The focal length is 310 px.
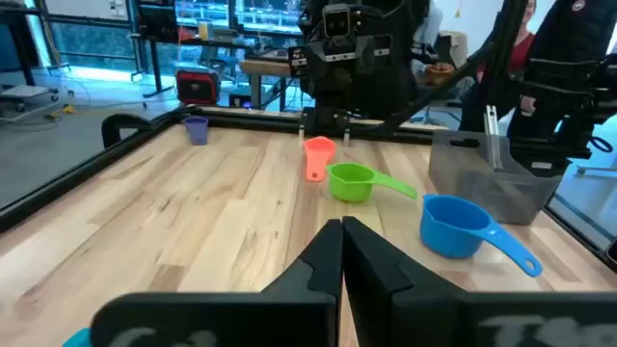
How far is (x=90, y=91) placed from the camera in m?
3.525

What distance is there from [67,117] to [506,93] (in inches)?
146.47

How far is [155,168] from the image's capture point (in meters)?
0.535

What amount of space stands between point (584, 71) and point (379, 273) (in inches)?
33.93

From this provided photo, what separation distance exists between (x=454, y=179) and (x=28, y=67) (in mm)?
4340

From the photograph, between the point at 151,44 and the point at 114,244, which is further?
the point at 151,44

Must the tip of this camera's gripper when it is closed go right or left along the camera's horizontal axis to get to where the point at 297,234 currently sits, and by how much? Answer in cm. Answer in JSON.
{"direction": "left", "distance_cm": 2.8}

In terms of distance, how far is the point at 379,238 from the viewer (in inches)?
3.39

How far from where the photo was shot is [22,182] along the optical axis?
191.6 cm

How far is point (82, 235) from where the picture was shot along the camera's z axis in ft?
1.192

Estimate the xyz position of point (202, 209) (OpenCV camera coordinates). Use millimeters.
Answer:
(-150, 45, 431)

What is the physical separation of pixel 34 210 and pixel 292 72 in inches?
17.14

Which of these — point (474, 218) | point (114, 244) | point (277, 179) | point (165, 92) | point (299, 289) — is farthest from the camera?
point (165, 92)

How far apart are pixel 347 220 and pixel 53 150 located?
299.2 centimetres

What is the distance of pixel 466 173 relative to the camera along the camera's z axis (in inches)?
17.41

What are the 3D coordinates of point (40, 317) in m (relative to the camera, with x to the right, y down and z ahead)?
(-0.233, 0.120, 0.265)

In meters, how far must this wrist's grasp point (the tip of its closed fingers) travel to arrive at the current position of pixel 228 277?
0.250

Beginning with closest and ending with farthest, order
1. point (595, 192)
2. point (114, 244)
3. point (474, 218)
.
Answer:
1. point (114, 244)
2. point (474, 218)
3. point (595, 192)

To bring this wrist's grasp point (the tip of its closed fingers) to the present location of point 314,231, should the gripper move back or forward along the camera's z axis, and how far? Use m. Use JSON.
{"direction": "forward", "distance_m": 0.297}

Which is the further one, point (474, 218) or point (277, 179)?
point (277, 179)

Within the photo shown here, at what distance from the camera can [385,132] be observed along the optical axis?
2.466 ft

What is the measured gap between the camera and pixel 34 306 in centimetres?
27.4

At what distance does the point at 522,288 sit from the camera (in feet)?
1.113

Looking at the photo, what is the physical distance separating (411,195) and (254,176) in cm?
25.7

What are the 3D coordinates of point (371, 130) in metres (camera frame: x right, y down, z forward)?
(0.144, -0.111, 0.748)

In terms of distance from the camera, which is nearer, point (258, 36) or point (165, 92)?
point (258, 36)

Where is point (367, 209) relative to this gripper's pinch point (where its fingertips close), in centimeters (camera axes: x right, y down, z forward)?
(7.3, 2.9, 35.6)
